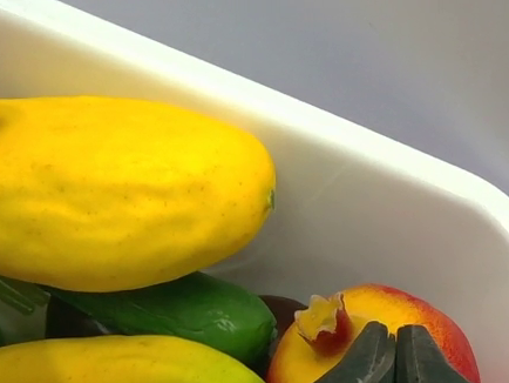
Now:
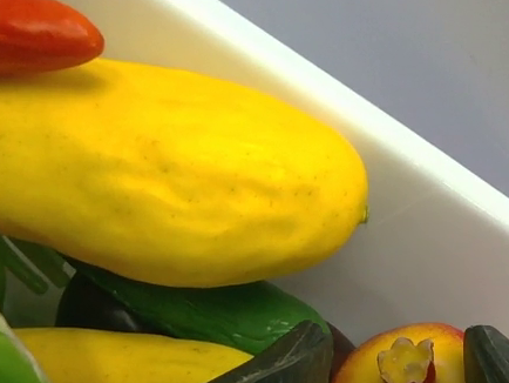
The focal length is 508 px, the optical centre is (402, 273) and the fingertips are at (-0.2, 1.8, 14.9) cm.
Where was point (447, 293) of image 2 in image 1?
[391, 253]
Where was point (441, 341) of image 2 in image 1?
[362, 296]
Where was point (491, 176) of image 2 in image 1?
[409, 137]
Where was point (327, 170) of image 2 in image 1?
[217, 165]
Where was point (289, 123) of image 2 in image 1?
[177, 127]
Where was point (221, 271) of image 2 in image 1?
[136, 273]
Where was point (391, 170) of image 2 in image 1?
[305, 151]
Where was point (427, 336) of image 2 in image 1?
[349, 298]
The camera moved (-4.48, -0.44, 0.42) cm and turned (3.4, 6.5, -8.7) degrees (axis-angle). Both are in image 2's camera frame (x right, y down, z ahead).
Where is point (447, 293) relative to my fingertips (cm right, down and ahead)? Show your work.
In image 1: (391, 253)
Lens distortion: small
Without the rotation = (391, 253) rotated by (-3.4, -6.5, 8.7) degrees = (334, 277)
Shift in x = 334 - 447 = -113 px
Pixels from centre = 334 - 402 = -68 px
Depth = (focal length * move right - pixels from centre * move ahead) / shift = (508 * (-4.48) - (-68) * 0.42) / (-113) = (-2275.84 - (-28.56)) / (-113) = -2247.28 / (-113) = 19.9 cm
Right of the camera = (x - centre x) * depth / focal length = (447 - 402) * 19.9 / 508 = 1.8 cm
Down from the camera = (y - centre y) * depth / focal length = (293 - 273) * 19.9 / 508 = 0.8 cm
From the fingertips = (right, down, depth) - fingertips = (1.8, 0.8, 19.9) - (-0.2, 1.8, 14.9) = (2.0, -1.0, 5.0) cm
Would closing now pinch that exact spot? no
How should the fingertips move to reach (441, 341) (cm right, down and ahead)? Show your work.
In image 1: (362, 296)
Lens distortion: small
Without the rotation = (362, 296) rotated by (-3.4, -6.5, 8.7) degrees = (298, 316)
Shift in x = 298 - 441 = -143 px
Pixels from centre = 298 - 402 = -104 px
Depth = (focal length * move right - pixels from centre * move ahead) / shift = (508 * (-4.48) - (-104) * 0.42) / (-143) = (-2275.84 - (-43.68)) / (-143) = -2232.16 / (-143) = 15.6 cm
Right of the camera = (x - centre x) * depth / focal length = (441 - 402) * 15.6 / 508 = 1.2 cm
Down from the camera = (y - centre y) * depth / focal length = (341 - 273) * 15.6 / 508 = 2.1 cm
From the fingertips = (right, down, depth) - fingertips = (1.2, 2.1, 15.6) - (-0.2, 1.8, 14.9) = (1.4, 0.3, 0.7) cm
Would closing now pinch that exact spot? yes
